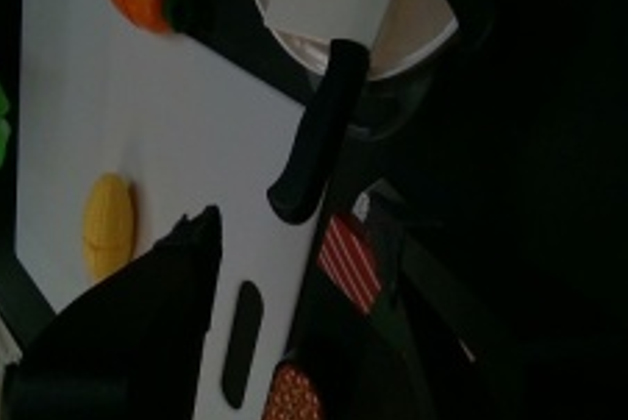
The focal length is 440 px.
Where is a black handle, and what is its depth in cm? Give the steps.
Location: (301, 184)
Edges: (300, 123), (341, 140)
Span in pixels = √((341 − 300)² + (140 − 123)²) = 44 px
Real span ≈ 1.5 cm
Distance from the camera = focal length × real span ÷ span in pixels = 440 × 1.5 ÷ 44 = 15.0 cm
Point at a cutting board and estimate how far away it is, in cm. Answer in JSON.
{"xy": [190, 129], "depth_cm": 30.7}
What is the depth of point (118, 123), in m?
0.362
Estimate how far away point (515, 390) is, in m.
0.072
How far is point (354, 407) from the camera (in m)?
0.247
